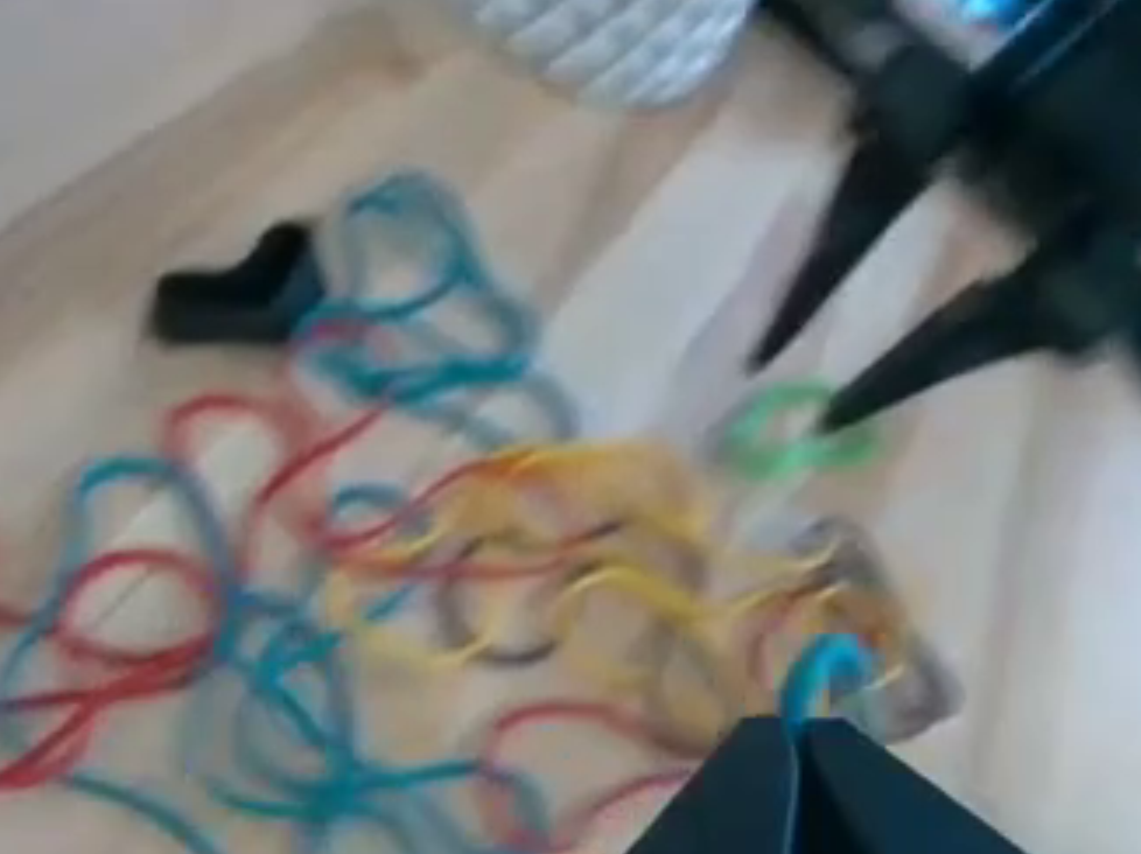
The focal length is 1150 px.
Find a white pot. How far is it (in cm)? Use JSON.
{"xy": [621, 29], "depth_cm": 42.3}
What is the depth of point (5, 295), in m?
0.281
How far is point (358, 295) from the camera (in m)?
0.336
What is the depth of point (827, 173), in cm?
50.6
